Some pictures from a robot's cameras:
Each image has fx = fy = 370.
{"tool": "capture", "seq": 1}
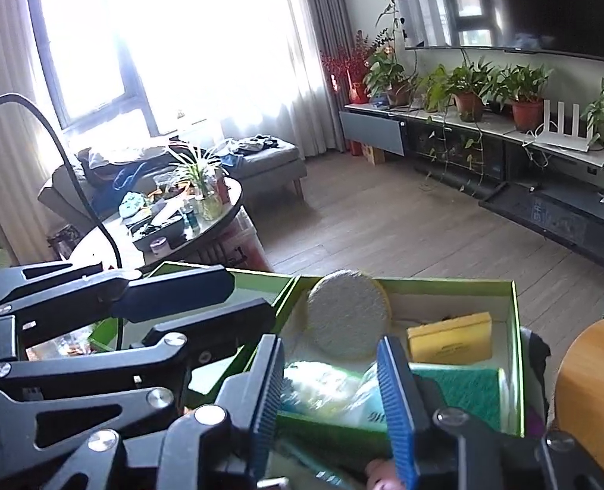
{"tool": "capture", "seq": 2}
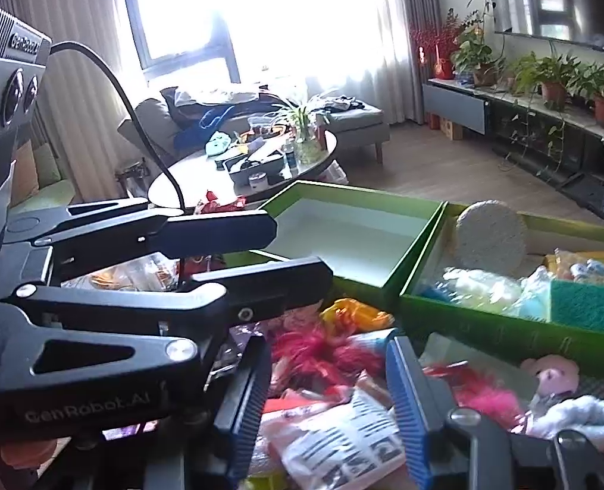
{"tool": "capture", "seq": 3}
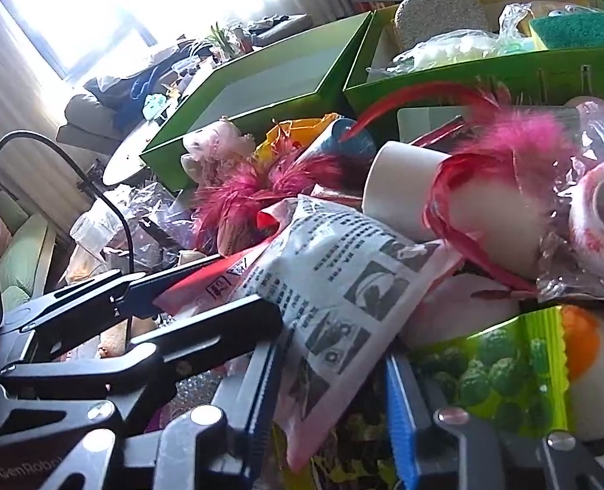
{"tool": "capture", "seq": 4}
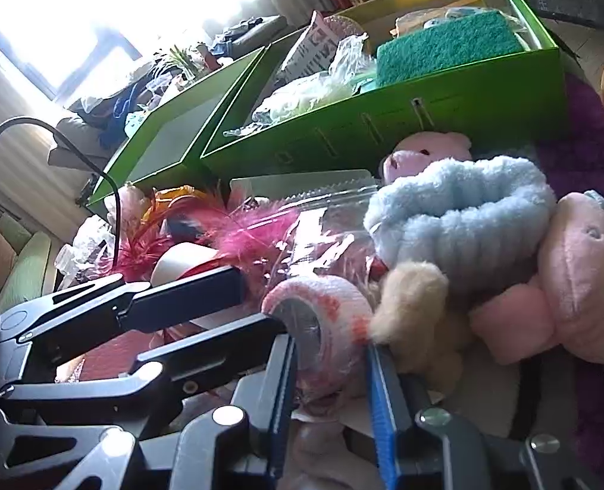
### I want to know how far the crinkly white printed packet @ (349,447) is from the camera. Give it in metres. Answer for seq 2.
0.209 m.

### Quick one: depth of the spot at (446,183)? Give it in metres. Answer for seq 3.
0.128 m.

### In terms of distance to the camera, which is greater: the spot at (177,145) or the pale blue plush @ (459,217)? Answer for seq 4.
The spot at (177,145).

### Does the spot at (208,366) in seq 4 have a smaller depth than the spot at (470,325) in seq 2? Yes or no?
Yes.

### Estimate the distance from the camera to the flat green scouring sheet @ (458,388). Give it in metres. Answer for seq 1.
0.274 m.

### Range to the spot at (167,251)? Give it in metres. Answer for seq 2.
0.151 m.

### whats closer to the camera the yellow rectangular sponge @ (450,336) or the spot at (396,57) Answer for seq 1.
The yellow rectangular sponge @ (450,336).

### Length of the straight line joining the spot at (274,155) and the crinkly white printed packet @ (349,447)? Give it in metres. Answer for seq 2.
1.049 m.

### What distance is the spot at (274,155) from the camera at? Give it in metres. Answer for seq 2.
1.162 m.

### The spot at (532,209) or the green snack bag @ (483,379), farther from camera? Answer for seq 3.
The spot at (532,209).

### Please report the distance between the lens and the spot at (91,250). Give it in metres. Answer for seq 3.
0.677 m.

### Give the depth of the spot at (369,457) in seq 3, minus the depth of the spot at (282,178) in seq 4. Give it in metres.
-0.117 m.

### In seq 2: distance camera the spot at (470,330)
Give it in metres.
0.333 m.

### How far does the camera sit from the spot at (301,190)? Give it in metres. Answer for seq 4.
0.208 m.

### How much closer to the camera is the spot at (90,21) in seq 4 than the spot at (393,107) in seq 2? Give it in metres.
0.764 m.

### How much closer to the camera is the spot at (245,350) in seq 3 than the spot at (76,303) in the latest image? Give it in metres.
0.032 m.

